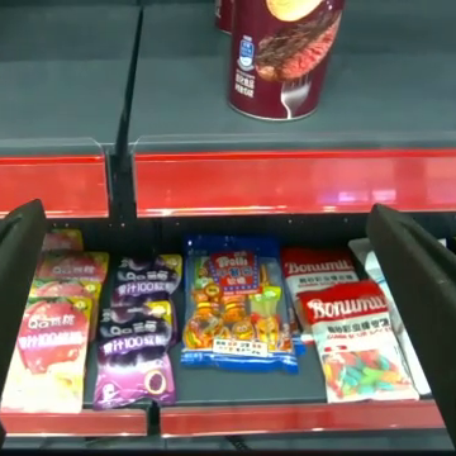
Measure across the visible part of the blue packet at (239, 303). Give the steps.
Real size ≈ 15.9 cm
Edges: (187, 302), (289, 305)
Size in pixels = √((289 − 187)² + (305 − 302)²) = 102 px
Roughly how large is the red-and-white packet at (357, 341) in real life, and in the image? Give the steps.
Real size ≈ 17.1 cm
Edges: (341, 283), (373, 399)
Size in pixels = √((373 − 341)² + (399 − 283)²) = 120 px
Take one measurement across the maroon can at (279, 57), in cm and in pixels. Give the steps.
Real size ≈ 6.0 cm
Edges: (232, 54), (327, 61)
Size in pixels = √((327 − 232)² + (61 − 54)²) = 95 px
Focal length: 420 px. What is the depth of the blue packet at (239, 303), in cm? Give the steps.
Depth = focal length × real size / size in pixels = 420 × 15.9 / 102 = 65.5 cm
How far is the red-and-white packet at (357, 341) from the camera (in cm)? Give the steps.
Depth = focal length × real size / size in pixels = 420 × 17.1 / 120 = 59.9 cm
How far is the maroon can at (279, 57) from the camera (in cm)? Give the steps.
Depth = focal length × real size / size in pixels = 420 × 6.0 / 95 = 26.5 cm
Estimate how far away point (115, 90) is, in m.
0.33
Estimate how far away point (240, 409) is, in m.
0.57
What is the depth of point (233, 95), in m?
0.29
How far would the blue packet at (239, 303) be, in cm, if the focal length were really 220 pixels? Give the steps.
Depth = focal length × real size / size in pixels = 220 × 15.9 / 102 = 34.3 cm
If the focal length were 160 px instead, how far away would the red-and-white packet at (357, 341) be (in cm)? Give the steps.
Depth = focal length × real size / size in pixels = 160 × 17.1 / 120 = 22.8 cm
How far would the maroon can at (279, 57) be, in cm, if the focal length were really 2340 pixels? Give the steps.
Depth = focal length × real size / size in pixels = 2340 × 6.0 / 95 = 147.8 cm
